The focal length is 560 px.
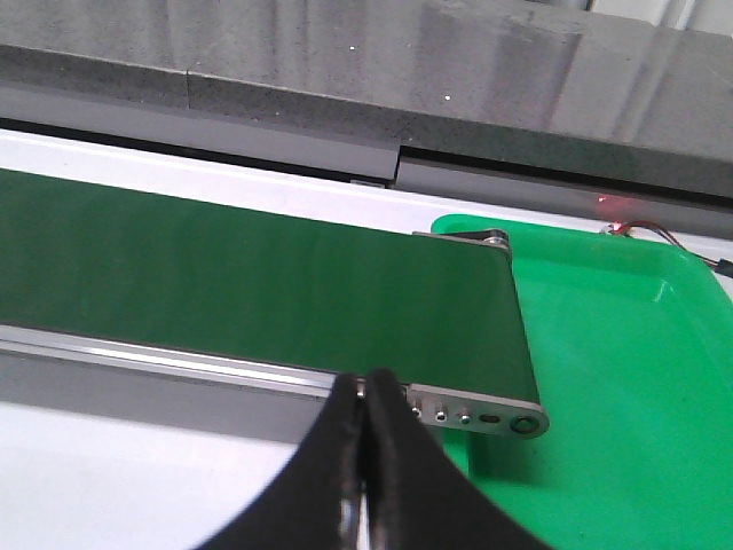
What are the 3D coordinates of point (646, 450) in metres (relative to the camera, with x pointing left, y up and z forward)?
(-0.192, -0.128, 0.385)

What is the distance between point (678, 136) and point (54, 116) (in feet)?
2.179

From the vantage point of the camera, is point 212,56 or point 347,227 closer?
point 347,227

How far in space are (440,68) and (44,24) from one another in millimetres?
442

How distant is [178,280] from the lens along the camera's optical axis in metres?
0.360

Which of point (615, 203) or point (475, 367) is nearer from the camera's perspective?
point (475, 367)

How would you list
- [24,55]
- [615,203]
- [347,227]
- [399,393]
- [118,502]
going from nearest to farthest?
[399,393] < [118,502] < [347,227] < [24,55] < [615,203]

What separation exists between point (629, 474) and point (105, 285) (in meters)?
0.352

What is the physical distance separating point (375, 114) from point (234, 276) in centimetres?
27.2

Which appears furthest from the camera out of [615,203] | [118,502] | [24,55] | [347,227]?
[615,203]

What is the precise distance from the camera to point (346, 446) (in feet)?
0.276

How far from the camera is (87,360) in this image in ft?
1.047

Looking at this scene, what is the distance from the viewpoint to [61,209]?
40.1 cm

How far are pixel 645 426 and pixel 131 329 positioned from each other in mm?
350

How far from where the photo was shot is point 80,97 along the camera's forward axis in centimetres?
58.8

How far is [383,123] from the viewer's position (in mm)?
575

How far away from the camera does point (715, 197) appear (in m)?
0.611

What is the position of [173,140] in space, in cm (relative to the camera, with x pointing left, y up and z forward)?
(20.5, 13.1, 61.3)

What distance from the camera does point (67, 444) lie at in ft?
1.115

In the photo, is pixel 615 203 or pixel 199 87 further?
pixel 615 203

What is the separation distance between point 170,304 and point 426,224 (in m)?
0.309

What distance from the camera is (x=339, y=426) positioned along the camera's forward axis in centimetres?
8.9

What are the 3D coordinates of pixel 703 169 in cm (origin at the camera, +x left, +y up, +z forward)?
(-34.5, 9.4, 57.6)
